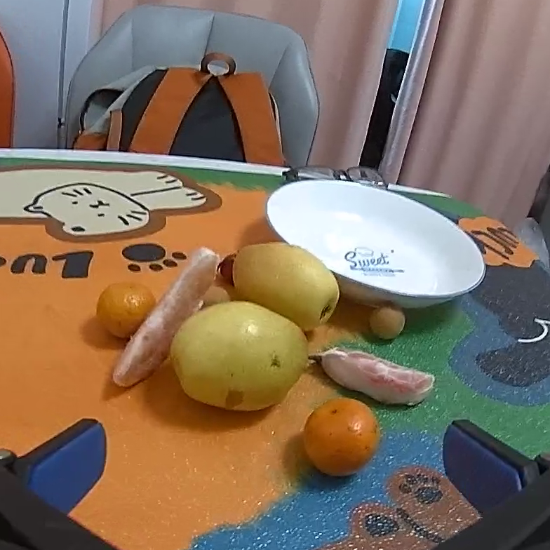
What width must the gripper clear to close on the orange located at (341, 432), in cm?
4.3 cm.
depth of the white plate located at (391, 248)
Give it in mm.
505 mm.
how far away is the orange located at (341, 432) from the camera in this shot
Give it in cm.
26.6 cm.
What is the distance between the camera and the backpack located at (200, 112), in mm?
834 mm.
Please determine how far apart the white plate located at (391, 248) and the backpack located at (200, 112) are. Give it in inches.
19.2 in.
